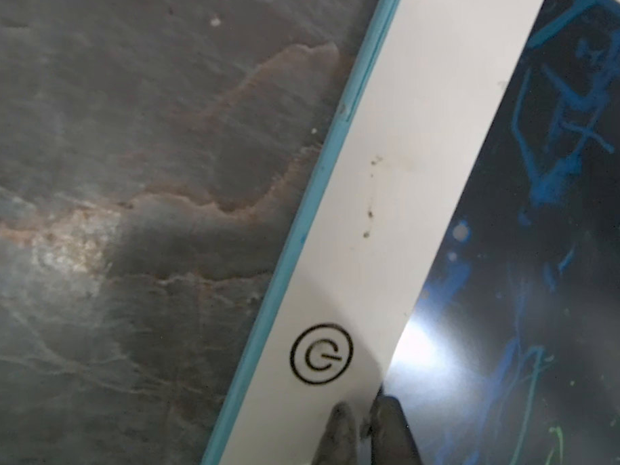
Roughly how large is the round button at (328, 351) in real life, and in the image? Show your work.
Actual size ≈ 1.3 cm
Opposite edges: (291, 364), (352, 344)
Apparent size = √((352 - 291)² + (364 - 344)²) = 64 px
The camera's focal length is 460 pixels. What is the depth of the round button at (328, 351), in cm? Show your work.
Depth = focal length × actual size / apparent size = 460 × 1.3 / 64 = 9.3 cm
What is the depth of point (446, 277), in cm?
9.6
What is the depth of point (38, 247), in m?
0.079
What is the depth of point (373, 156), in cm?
8.7
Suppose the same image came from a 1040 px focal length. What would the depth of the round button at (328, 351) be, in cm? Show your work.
Depth = focal length × actual size / apparent size = 1040 × 1.3 / 64 = 21.1 cm
